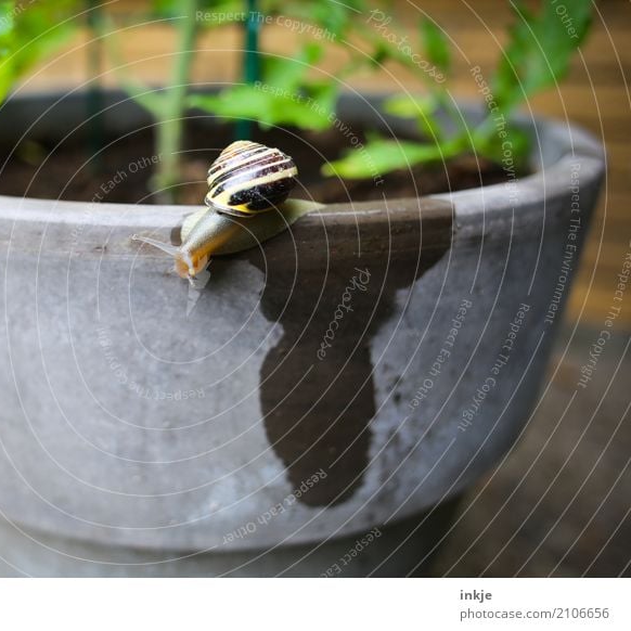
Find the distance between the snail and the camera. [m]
0.303
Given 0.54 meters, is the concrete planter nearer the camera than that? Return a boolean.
True
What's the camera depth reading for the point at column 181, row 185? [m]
0.408
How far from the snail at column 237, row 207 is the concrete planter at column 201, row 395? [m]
0.050
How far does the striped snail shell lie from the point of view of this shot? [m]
0.303
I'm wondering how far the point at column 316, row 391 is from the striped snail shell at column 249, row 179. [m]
0.060
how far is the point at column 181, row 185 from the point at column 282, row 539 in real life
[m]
0.129
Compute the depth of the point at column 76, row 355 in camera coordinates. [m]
0.315
